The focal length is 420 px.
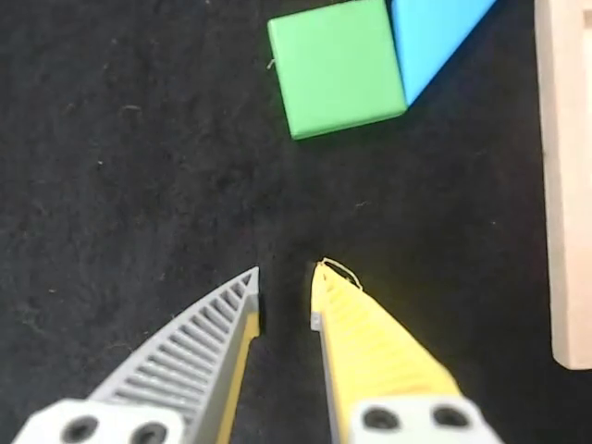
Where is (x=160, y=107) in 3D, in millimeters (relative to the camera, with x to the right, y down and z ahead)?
(-39, -34, 133)

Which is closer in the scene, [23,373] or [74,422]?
[74,422]

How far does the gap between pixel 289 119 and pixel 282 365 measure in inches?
3.14

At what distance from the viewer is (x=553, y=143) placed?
0.13 m

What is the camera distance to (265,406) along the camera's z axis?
0.14 m

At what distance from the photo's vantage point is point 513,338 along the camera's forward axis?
5.45 inches

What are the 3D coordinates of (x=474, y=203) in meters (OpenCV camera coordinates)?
(0.060, -0.004, 0.134)

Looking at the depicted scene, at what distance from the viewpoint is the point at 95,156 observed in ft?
0.44

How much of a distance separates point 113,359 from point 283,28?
11.8 centimetres

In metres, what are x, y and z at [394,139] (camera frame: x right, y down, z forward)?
(0.034, -0.025, 0.133)

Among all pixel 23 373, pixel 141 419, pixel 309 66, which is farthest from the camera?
pixel 23 373

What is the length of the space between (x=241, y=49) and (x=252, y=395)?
11.2cm

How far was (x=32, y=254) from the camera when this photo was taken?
0.452ft

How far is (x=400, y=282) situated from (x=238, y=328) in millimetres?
60

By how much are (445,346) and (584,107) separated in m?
0.09

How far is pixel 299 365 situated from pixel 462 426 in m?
0.07

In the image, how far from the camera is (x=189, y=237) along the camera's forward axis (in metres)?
0.14

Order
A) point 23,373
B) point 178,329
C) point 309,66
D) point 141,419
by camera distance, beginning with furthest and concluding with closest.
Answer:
point 23,373 > point 309,66 > point 178,329 > point 141,419

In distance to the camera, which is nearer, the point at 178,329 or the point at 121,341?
the point at 178,329

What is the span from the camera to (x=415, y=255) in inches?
5.36

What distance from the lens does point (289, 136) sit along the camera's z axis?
0.13 meters

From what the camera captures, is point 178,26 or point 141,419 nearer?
point 141,419

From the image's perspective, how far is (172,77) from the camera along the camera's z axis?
132mm
